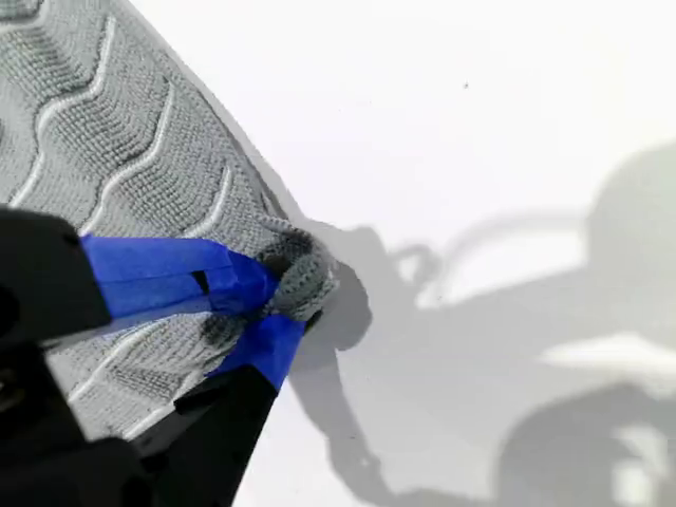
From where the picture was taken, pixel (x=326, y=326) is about 16.4 cm away.
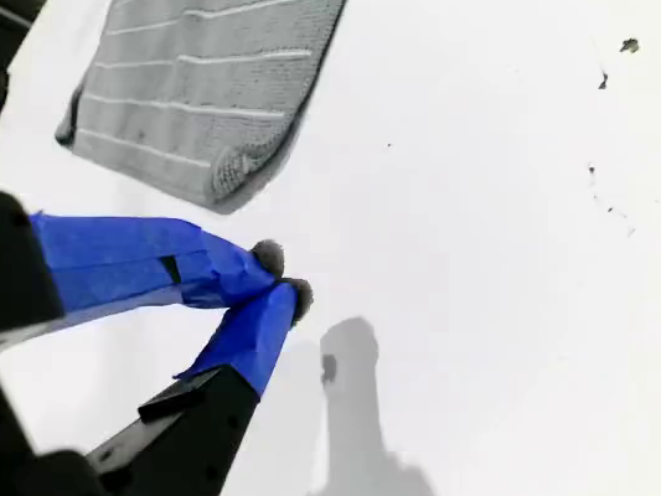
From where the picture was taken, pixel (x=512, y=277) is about 13.0 cm away.
